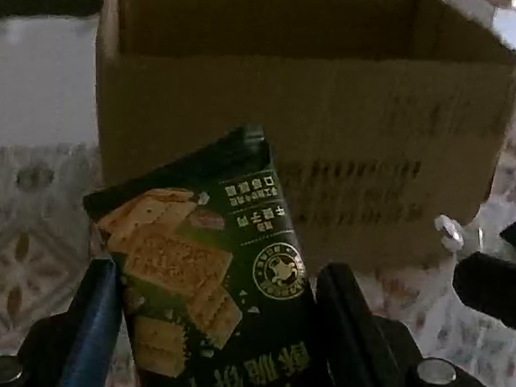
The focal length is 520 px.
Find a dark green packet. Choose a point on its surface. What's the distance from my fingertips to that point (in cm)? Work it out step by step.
Where the fingertips would meet: at (217, 277), depth ~ 13.1 cm
Dark green packet: at (217, 301), depth ~ 11.4 cm
Ahead = object depth - fingertip depth = 11.4 - 13.1 = -1.7 cm
Right of the fingertips ~ 0.0 cm
Down from the fingertips ~ 0.1 cm
Distance = sqrt(ahead**2 + right**2 + down**2) = sqrt((-1.7)**2 + 0.0**2 + 0.1**2) = 1.7 cm
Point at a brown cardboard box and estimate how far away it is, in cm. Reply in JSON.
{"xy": [385, 101], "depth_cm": 24.0}
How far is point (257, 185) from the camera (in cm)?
12.8
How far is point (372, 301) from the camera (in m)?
0.302
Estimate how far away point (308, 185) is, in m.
0.266
